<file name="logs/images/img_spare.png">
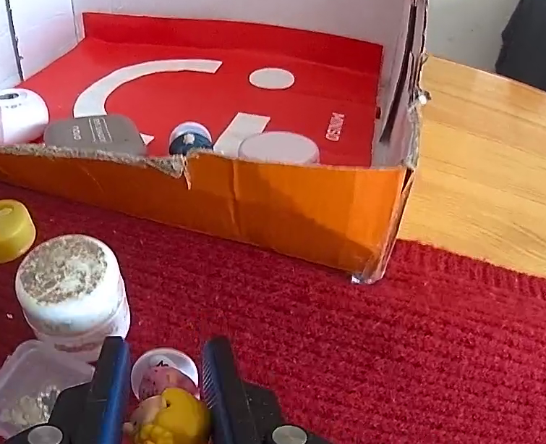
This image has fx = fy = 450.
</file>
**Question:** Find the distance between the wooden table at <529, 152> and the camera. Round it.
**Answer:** Roughly 30 centimetres.

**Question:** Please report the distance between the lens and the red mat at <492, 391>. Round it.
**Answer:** Roughly 15 centimetres.

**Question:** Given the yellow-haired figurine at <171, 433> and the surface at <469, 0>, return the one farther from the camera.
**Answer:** The surface at <469, 0>.

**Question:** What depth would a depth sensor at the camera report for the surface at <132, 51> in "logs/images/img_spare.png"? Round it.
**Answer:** Roughly 34 centimetres.

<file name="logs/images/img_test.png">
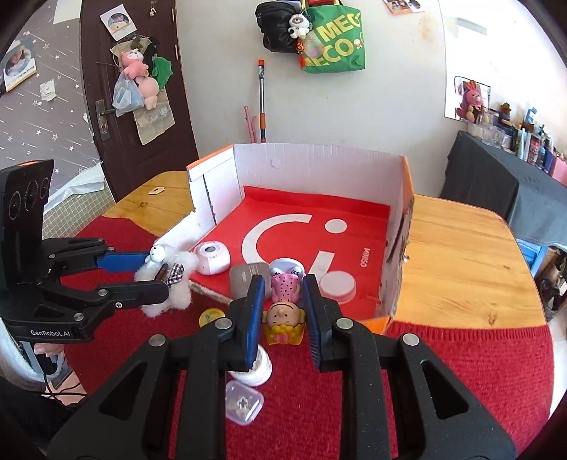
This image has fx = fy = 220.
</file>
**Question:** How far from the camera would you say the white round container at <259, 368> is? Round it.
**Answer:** Roughly 14 centimetres.

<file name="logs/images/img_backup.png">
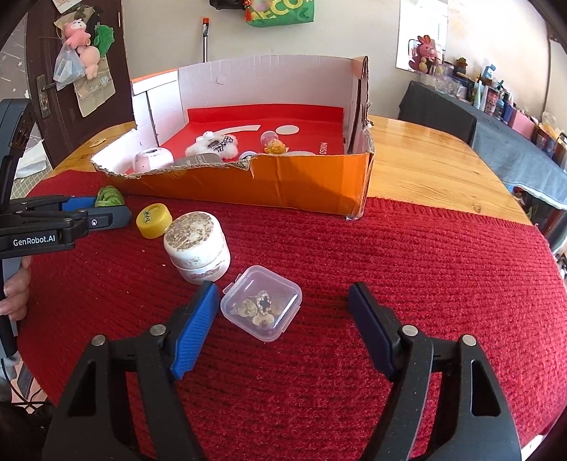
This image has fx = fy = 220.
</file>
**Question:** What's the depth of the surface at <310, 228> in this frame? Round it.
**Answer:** Roughly 15 centimetres.

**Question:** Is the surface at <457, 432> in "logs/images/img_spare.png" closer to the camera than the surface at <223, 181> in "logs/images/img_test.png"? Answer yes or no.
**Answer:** Yes.

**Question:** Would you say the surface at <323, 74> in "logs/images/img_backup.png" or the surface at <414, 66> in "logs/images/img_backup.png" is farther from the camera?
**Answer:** The surface at <414, 66> in "logs/images/img_backup.png".

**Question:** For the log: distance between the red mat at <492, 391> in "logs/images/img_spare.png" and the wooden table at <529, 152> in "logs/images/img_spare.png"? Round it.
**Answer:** Roughly 22 centimetres.

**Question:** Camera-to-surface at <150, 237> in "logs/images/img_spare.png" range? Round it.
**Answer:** Roughly 18 centimetres.

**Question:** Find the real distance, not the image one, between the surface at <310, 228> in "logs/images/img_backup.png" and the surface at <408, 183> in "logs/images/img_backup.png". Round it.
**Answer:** Roughly 14 centimetres.

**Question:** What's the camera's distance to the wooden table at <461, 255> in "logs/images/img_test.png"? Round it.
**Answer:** Roughly 24 centimetres.

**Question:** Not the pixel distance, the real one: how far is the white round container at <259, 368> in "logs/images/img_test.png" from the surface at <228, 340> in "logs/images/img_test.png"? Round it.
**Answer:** Roughly 10 centimetres.

